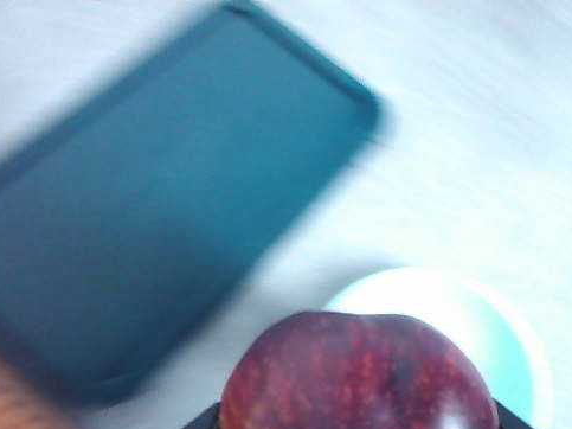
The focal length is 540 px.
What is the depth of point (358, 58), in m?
0.399
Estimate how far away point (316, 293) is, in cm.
33.3
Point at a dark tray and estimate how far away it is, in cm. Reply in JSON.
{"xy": [147, 226], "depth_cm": 32.8}
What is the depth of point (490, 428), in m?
0.100
